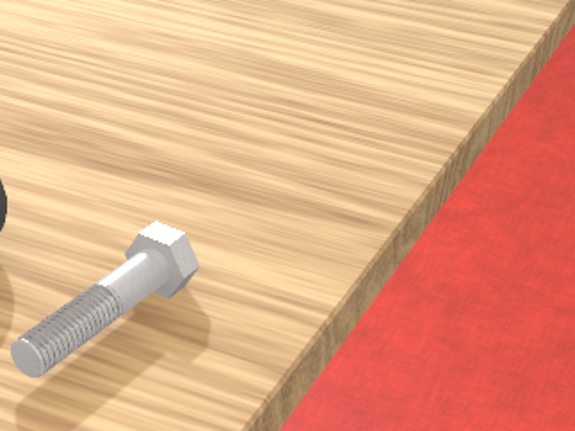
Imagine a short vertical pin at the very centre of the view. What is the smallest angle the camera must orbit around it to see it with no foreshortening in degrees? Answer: 31°
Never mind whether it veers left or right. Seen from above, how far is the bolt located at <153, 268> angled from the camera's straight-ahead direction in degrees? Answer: 30°
